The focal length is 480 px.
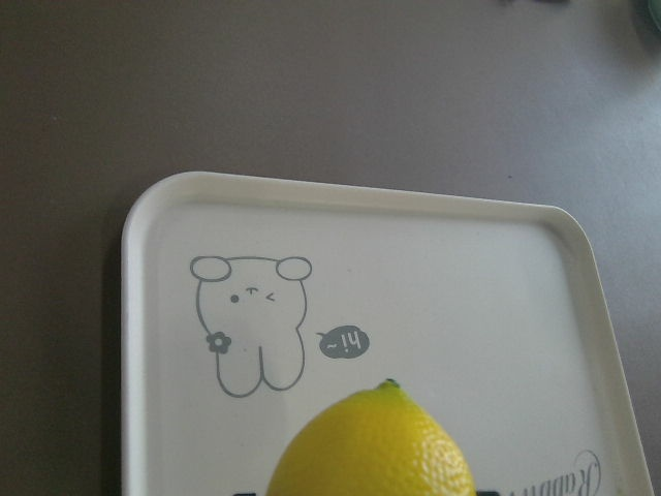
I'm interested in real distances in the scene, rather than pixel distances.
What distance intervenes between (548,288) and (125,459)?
0.27 metres

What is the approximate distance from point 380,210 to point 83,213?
5.92 inches

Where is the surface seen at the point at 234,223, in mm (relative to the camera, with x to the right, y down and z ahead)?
(-46, -13, 229)

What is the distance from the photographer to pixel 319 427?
0.413ft

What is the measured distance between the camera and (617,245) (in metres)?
0.38

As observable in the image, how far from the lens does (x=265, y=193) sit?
0.774ft

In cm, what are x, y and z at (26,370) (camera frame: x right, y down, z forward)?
(-11.2, 4.4, 17.6)

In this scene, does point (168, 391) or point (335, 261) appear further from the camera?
point (335, 261)

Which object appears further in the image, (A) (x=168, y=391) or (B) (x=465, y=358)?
(B) (x=465, y=358)

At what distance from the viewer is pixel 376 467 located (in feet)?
0.37

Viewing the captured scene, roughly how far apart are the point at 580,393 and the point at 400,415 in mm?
241

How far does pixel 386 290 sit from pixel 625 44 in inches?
16.50

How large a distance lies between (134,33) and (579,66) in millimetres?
378

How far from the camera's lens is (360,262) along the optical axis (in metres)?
0.26

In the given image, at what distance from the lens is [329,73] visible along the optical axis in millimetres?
287

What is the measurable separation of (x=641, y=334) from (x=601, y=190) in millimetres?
116

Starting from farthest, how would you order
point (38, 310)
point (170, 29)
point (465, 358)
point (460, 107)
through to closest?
1. point (460, 107)
2. point (465, 358)
3. point (170, 29)
4. point (38, 310)

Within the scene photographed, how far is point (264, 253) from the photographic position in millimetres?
233

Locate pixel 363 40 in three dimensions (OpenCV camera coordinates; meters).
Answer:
(0.021, -0.135, 0.308)

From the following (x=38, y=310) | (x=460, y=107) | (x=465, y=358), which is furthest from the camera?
(x=460, y=107)

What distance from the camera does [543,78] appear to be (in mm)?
396

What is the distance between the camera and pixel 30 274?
0.18m

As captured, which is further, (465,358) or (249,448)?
(465,358)
